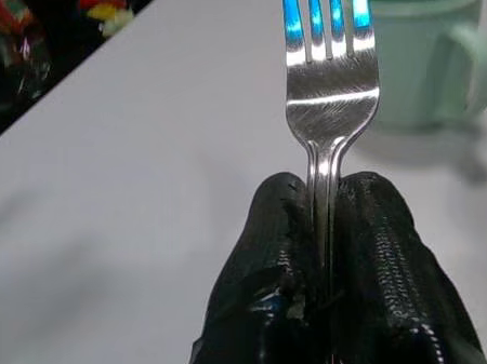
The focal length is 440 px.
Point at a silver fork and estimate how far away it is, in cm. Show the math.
Location: (332, 99)
Opposite edges: (285, 106), (376, 103)
Apparent size = sqrt((376 - 285)^2 + (106 - 103)^2) = 91 px
Actual size: about 2.3 cm
Depth = focal length * actual size / apparent size = 440 * 2.3 / 91 = 11.1 cm
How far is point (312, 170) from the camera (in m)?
0.100
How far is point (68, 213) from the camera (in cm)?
26.0
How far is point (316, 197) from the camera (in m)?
0.095
